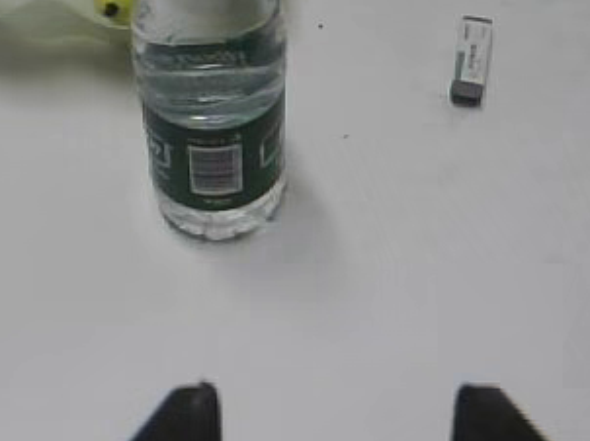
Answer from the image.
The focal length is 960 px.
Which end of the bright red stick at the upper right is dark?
The stick isn't bright red; it is whitish or grey, and its dark end is the one nearer the camera.
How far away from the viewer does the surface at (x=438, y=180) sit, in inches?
Depth: 17.5 inches.
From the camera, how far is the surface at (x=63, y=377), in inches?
Roughly 15.1 inches from the viewpoint.
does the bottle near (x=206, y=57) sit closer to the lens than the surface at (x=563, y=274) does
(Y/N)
Y
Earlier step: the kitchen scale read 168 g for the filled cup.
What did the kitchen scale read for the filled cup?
168 g
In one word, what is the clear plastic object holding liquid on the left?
Bottle
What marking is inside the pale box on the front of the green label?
a barcode
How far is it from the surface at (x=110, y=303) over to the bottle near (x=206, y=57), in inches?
~4.9 inches
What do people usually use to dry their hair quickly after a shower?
a hair dryer
